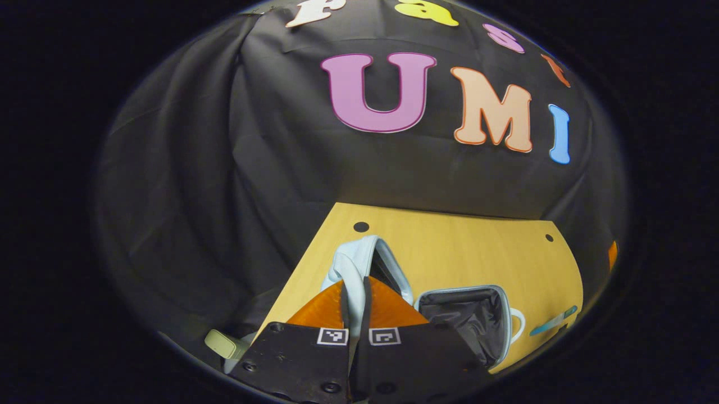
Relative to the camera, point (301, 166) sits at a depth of 63 centimetres.
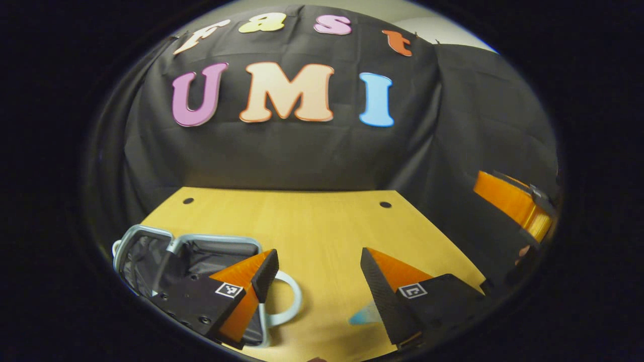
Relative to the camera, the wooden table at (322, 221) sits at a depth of 48 centimetres.
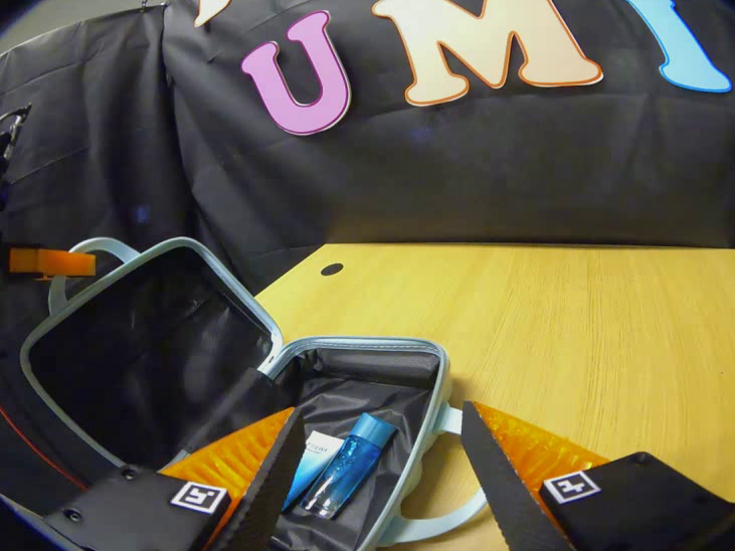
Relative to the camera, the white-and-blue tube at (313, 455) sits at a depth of 32 centimetres.
